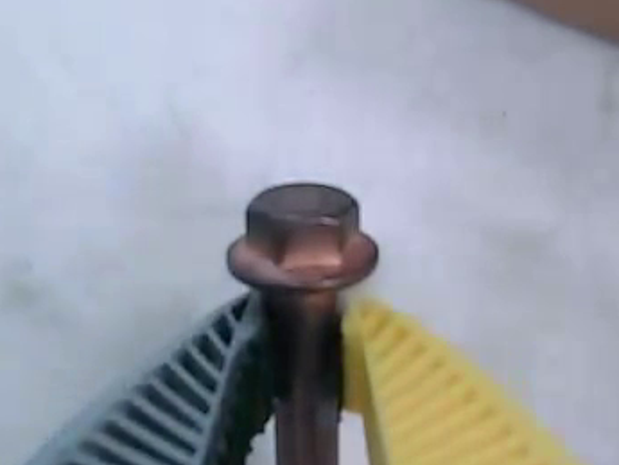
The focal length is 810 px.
Q: Is the spot at (x=584, y=343) or the spot at (x=316, y=327) the nearer one?
A: the spot at (x=316, y=327)
Q: Is the spot at (x=121, y=250) or the spot at (x=320, y=437) the nearer one?
A: the spot at (x=320, y=437)
Q: Is the spot at (x=426, y=52) or the spot at (x=370, y=311) the nearer one?
A: the spot at (x=370, y=311)
